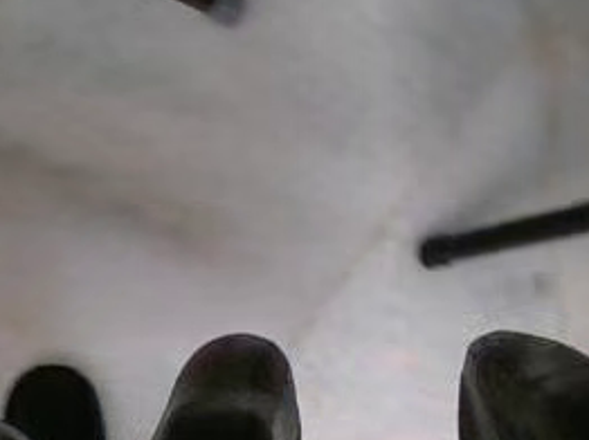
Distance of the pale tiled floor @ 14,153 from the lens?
Roughly 0.65 metres
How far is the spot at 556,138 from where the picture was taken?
Roughly 0.71 metres
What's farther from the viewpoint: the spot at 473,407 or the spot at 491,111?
The spot at 491,111
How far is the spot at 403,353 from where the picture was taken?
Roughly 0.66 metres
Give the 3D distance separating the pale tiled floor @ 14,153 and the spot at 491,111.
Roughly 0.35 metres
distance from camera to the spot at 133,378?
Roughly 0.63 metres
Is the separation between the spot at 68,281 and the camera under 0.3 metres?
No
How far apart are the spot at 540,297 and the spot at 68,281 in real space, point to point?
Roughly 0.35 metres
